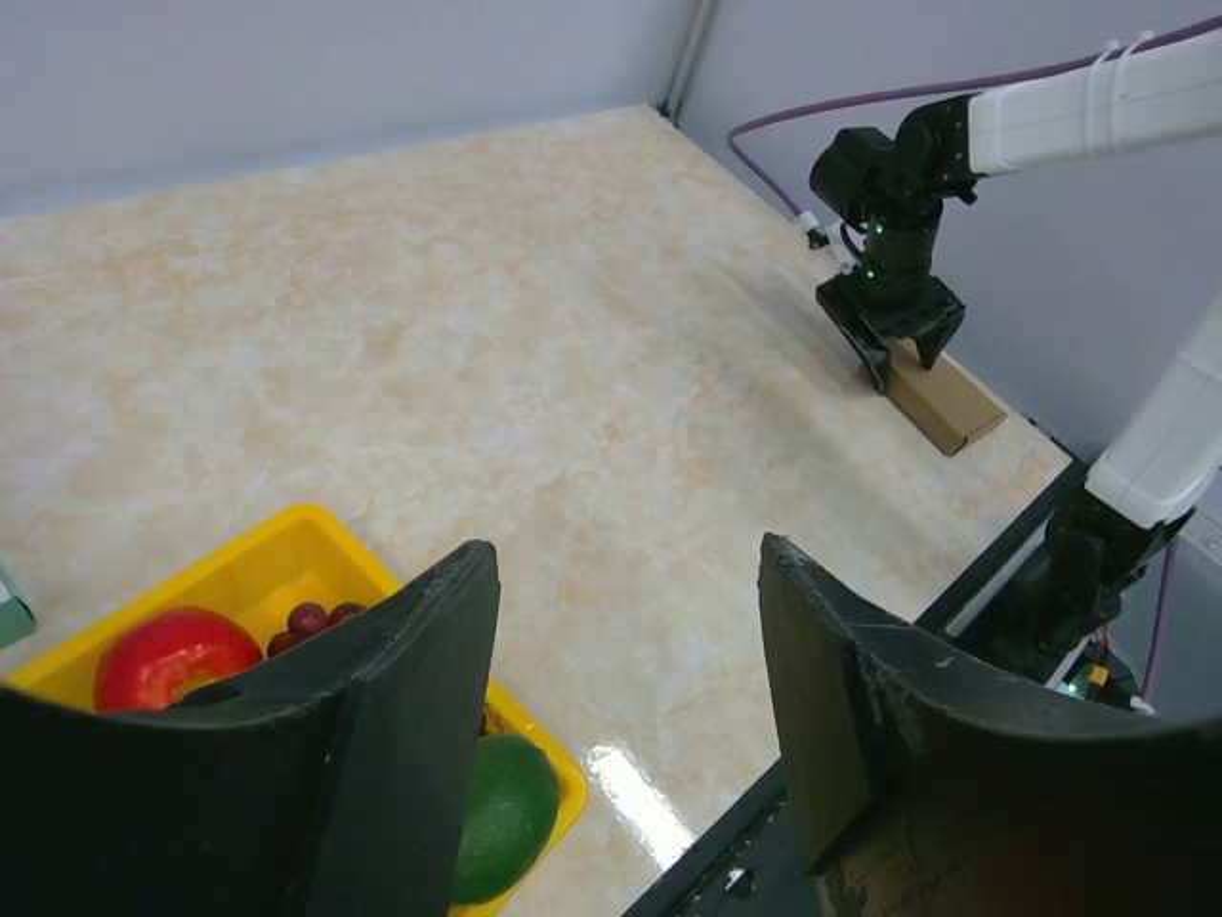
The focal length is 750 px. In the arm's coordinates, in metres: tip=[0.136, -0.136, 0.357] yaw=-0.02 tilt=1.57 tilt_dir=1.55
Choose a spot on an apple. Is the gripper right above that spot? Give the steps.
Apple: pixel (188, 648)
Where the gripper would land: (492, 840)
Error right in the picture ≈ -0.159 m
Error up in the picture ≈ 0.081 m
Picture right, in the arm's axes = (cos(yaw), sin(yaw)) = (cos(-0.02), sin(-0.02)) = (1.000, -0.020)
Picture up, in the arm's axes = (-sin(yaw), cos(yaw)) = (0.020, 1.000)
Move = error right × picture right + error up × picture up = -0.159 × (1.000, -0.020) + 0.081 × (0.020, 1.000) = (-0.157, 0.084) m
Goal = tip + move = (0.136, -0.136) + (-0.157, 0.084) = (-0.021, -0.052) m
Distance to move = √((-0.157)² + 0.084²) = 0.178 m
Lined up (within 0.02 m)? 0.178 ≥ 0.02, so no
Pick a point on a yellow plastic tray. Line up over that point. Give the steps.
Yellow plastic tray: pixel (294, 558)
Where the gripper would land: (492, 840)
Error right in the picture ≈ -0.136 m
Error up in the picture ≈ 0.169 m
Picture right, in the arm's axes = (cos(yaw), sin(yaw)) = (cos(-0.02), sin(-0.02)) = (1.000, -0.020)
Picture up, in the arm's axes = (-sin(yaw), cos(yaw)) = (0.020, 1.000)
Move = error right × picture right + error up × picture up = -0.136 × (1.000, -0.020) + 0.169 × (0.020, 1.000) = (-0.133, 0.172) m
Goal = tip + move = (0.136, -0.136) + (-0.133, 0.172) = (0.003, 0.036) m
Distance to move = √((-0.133)² + 0.172²) = 0.217 m
Already lined up (within 0.02 m)? 0.217 ≥ 0.02, so no
